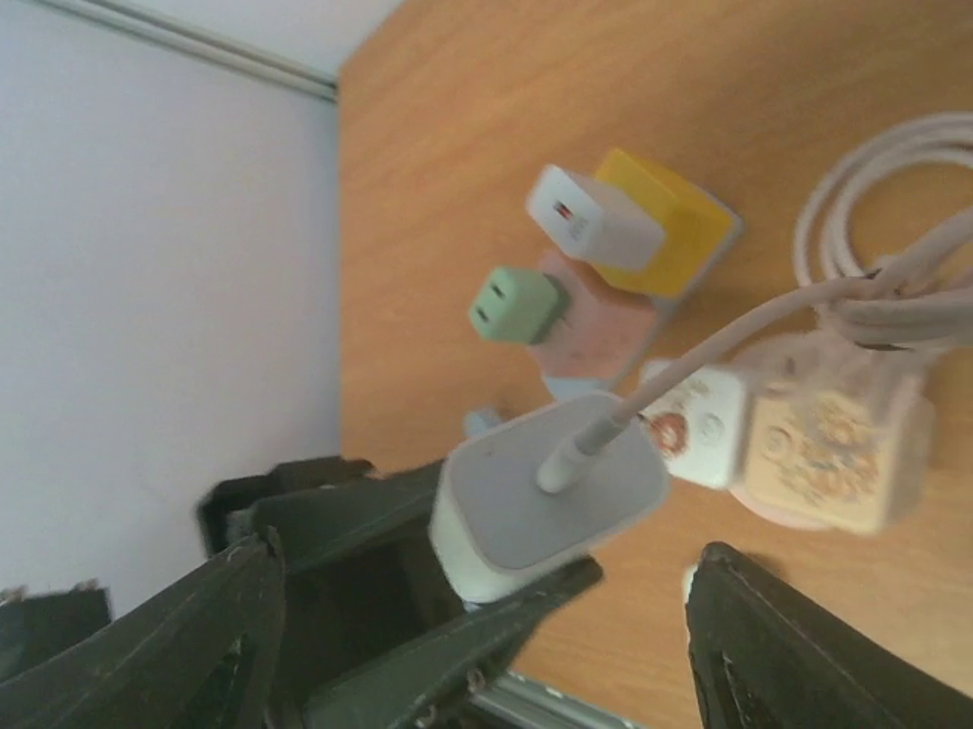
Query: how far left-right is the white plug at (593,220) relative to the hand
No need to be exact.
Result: About 5 centimeters right, I think.
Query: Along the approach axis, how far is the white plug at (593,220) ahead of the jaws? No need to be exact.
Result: Close to 21 centimeters.
